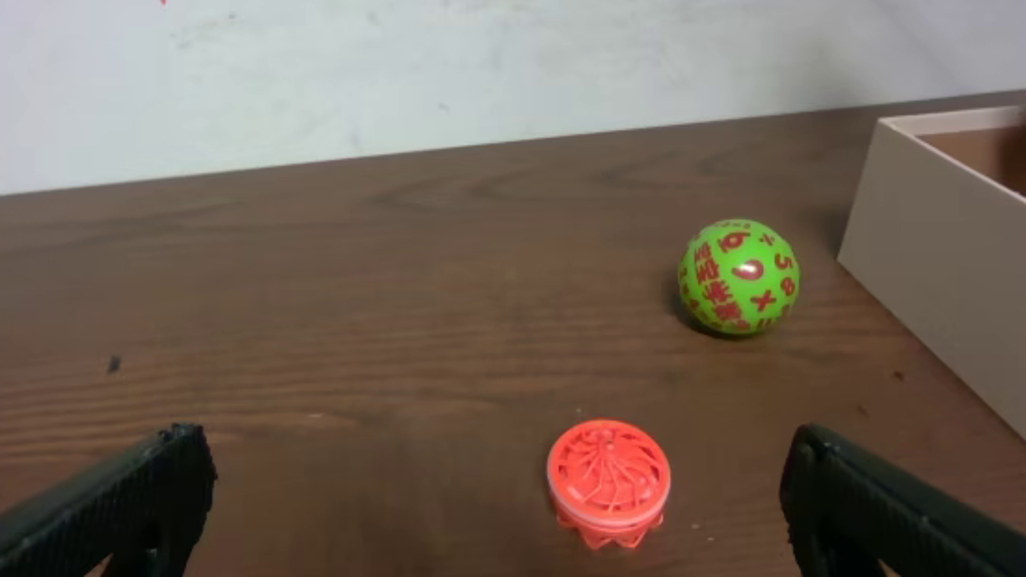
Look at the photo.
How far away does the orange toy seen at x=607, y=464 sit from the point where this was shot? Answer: About 0.260m.
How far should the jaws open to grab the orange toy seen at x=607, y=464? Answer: About 0.050m.
